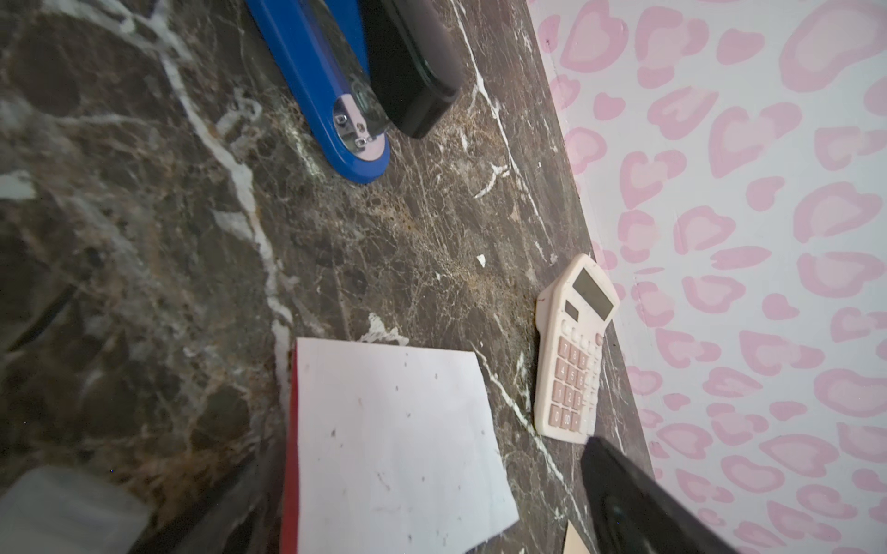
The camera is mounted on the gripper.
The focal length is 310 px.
**If I'm looking through this camera, how far away is the calculator located at <577, 303>?**
0.282 meters.

**If the gripper were to line up with the calculator located at <577, 303>, would it shift left or right?**
I'd say right.

